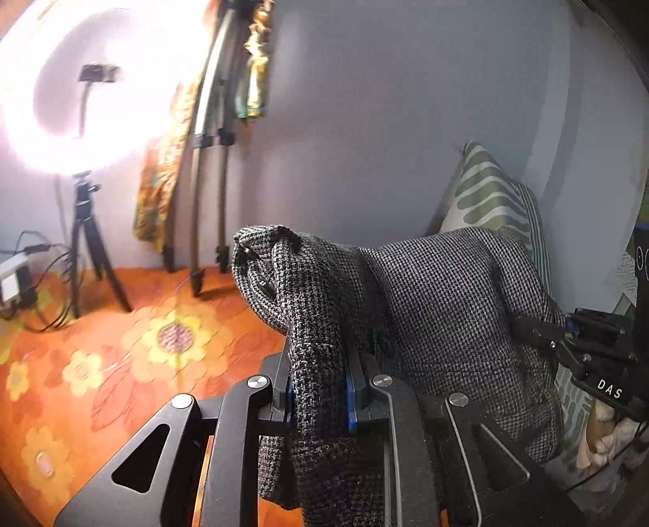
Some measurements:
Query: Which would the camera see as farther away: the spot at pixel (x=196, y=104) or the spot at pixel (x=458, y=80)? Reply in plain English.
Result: That would be the spot at pixel (x=458, y=80).
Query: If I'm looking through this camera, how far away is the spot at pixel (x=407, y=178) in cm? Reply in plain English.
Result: Its depth is about 53.8 centimetres.
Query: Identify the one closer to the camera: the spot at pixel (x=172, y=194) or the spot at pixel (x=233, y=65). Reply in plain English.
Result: That's the spot at pixel (x=233, y=65).
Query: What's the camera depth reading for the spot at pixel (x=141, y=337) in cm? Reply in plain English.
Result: Approximately 27.7 centimetres.
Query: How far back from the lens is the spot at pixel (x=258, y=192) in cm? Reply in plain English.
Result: Roughly 42.7 centimetres.
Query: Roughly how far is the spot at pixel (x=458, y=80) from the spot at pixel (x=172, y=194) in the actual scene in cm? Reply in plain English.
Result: About 66.8 centimetres apart.
